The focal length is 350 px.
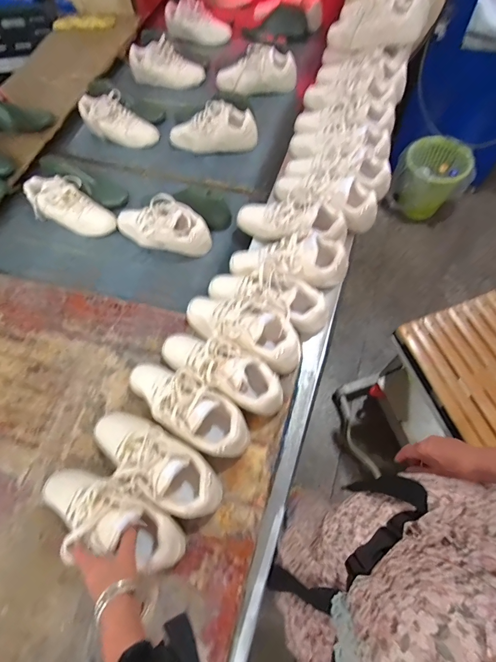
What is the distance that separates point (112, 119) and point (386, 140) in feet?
2.820

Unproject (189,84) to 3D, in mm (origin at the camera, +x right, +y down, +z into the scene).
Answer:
(-224, -946, 1327)

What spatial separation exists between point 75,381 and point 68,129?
933 millimetres

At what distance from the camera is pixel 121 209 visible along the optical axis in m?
0.992

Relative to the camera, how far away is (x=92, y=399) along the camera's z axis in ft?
2.314

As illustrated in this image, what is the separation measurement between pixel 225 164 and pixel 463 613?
3.798 feet

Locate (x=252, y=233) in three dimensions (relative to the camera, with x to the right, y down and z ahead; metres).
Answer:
(0.012, -0.247, 0.879)

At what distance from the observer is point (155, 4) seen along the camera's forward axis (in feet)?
5.259

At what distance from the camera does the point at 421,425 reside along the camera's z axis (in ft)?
4.089

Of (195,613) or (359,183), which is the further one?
(359,183)

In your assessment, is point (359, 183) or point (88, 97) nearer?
point (359, 183)

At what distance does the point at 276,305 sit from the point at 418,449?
0.346m

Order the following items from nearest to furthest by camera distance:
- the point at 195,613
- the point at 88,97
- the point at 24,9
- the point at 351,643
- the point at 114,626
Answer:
1. the point at 351,643
2. the point at 114,626
3. the point at 195,613
4. the point at 88,97
5. the point at 24,9

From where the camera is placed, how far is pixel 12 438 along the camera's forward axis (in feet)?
2.282

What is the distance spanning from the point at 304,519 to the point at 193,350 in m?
0.361

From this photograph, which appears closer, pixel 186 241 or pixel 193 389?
pixel 193 389

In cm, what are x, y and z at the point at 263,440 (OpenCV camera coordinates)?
(2.9, 20.5, 64.9)

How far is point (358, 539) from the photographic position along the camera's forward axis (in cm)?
37.3

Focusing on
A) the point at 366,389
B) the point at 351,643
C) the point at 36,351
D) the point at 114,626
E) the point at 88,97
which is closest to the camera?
the point at 351,643

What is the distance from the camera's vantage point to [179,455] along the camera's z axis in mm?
570

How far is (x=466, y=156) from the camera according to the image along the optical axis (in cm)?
194.7

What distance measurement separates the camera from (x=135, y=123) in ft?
3.765

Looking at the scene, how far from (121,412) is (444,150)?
7.095 ft
